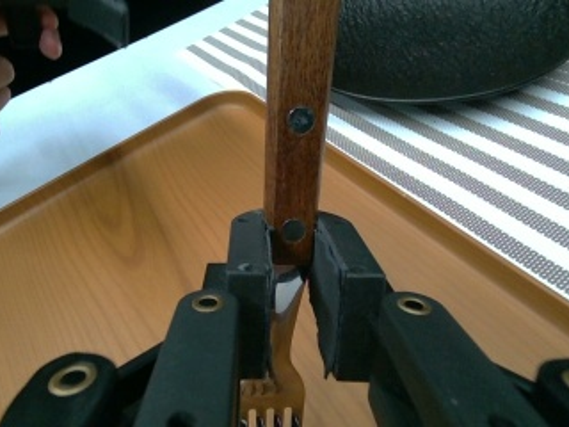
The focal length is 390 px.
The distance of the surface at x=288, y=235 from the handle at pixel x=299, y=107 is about 2.8 cm.
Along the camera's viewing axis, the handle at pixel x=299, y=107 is 7.5 cm out.
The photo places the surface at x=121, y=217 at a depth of 25.9 cm.
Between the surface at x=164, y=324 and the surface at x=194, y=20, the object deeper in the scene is the surface at x=194, y=20.
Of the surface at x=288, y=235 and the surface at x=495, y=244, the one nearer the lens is the surface at x=288, y=235.
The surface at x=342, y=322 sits 7.5 cm from the camera.
